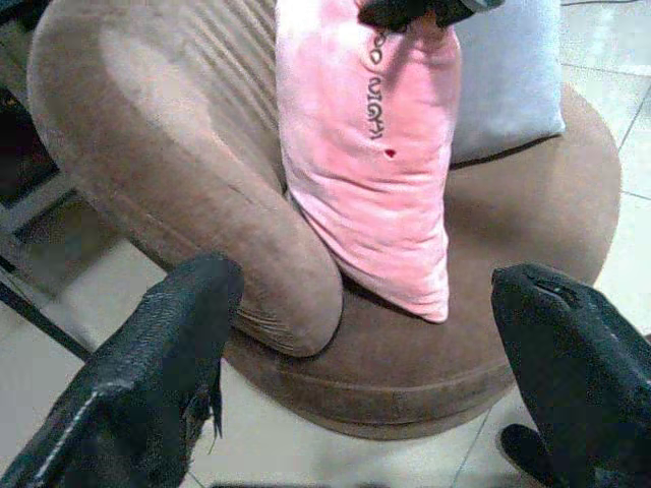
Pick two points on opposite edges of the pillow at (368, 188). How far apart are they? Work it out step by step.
Actual size ≈ 27.6 cm
Edges: (368, 27), (368, 288)
Size in the image = 288 − 27 = 261 px
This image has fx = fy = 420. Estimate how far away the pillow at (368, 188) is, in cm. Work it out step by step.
Distance from the camera = focal length × actual size / size in the image = 420 × 27.6 / 261 = 44.4 cm
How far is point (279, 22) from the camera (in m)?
0.415
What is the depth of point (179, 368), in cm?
6.7
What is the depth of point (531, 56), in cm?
52.7
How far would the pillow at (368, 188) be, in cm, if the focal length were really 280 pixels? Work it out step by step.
Distance from the camera = focal length × actual size / size in the image = 280 × 27.6 / 261 = 29.6 cm
